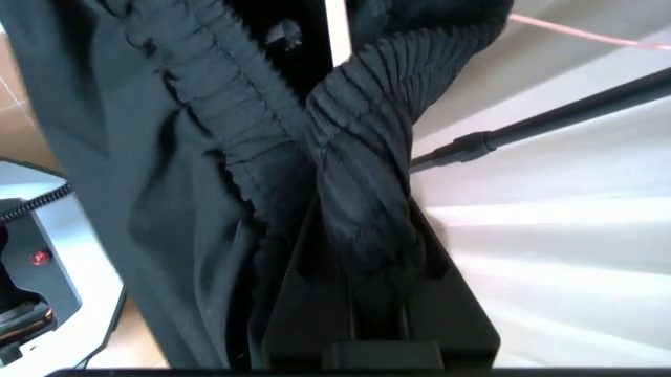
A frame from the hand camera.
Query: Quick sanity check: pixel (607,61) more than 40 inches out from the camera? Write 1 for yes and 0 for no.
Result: 0
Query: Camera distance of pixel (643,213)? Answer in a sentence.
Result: I'd estimate 21.7 inches.
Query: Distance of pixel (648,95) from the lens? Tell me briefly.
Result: Roughly 9.8 inches.
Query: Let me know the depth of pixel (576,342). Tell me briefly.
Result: 33.5 inches.
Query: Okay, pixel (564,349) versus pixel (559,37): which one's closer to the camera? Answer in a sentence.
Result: That would be pixel (559,37).
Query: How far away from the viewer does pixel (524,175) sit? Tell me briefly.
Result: About 28.6 inches.
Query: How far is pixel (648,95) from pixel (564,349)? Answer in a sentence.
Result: That's roughly 36.0 inches.
